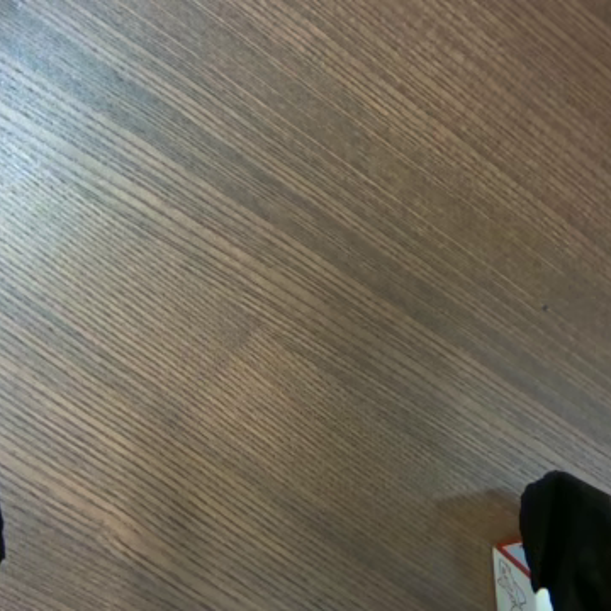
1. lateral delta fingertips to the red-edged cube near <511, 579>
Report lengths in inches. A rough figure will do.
4 in right
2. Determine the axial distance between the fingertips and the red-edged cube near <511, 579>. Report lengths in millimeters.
73 mm
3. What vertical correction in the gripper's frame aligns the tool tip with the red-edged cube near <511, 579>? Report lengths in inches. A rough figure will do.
5 in down
